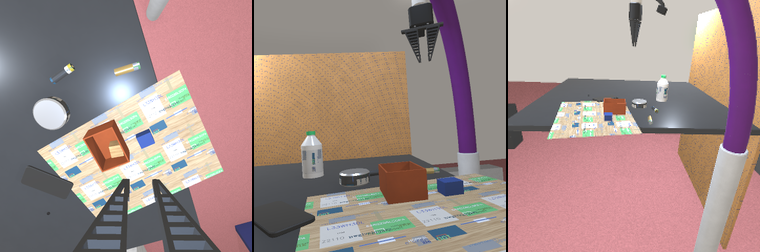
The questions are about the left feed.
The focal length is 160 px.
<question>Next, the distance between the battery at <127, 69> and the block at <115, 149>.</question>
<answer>213 millimetres</answer>
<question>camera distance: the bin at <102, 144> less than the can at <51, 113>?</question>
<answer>no</answer>
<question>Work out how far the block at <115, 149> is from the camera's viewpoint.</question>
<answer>449 millimetres</answer>
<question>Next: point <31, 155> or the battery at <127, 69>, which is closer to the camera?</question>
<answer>the battery at <127, 69></answer>
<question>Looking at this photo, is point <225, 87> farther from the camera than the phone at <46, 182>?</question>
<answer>yes</answer>
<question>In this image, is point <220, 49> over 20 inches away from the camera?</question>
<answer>yes</answer>
